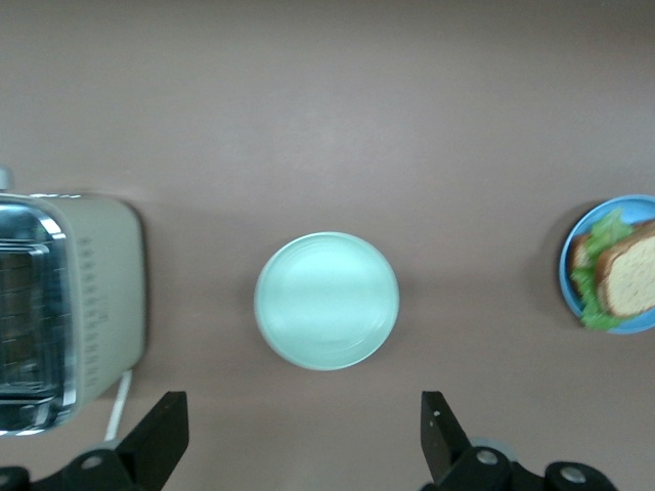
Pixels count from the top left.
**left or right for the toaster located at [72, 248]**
The answer is left.

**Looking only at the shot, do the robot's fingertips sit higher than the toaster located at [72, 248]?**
No.

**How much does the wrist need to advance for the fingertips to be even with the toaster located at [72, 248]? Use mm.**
About 242 millimeters along the axis.

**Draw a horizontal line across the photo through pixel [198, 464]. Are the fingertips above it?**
Yes.

